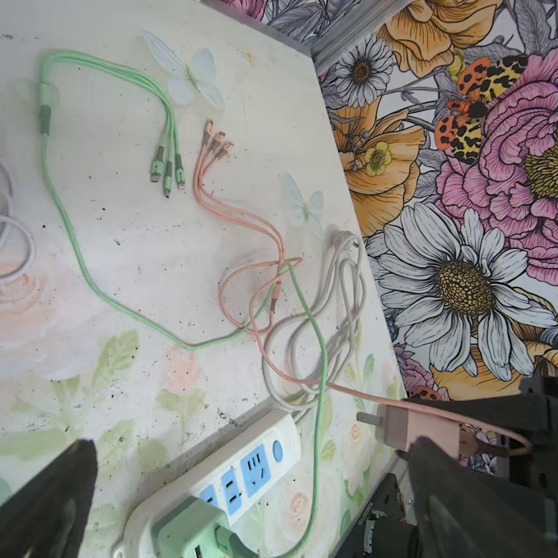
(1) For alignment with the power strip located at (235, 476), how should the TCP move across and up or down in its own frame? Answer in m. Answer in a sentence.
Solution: In the gripper's own frame, pointing the fingers straight at the power strip located at (235, 476) calls for a shift of 0.019 meters to the left and 0.203 meters down.
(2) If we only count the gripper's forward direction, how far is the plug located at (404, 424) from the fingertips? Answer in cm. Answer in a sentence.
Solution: Along where the gripper points, the separation between its tips and the plug located at (404, 424) is 8.4 centimeters.
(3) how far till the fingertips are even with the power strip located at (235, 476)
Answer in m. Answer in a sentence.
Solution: Measured along the approach axis, the fingertips are short of the power strip located at (235, 476) by 0.127 meters.
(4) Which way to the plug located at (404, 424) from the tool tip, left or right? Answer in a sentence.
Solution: To reach the plug located at (404, 424), the hand has to go right.
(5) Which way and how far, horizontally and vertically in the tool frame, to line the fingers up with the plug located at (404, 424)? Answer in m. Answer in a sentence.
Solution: The in-plane displacement from the gripper axis to the plug located at (404, 424) amounts to 0.097 meters to the right and 0.087 meters down.
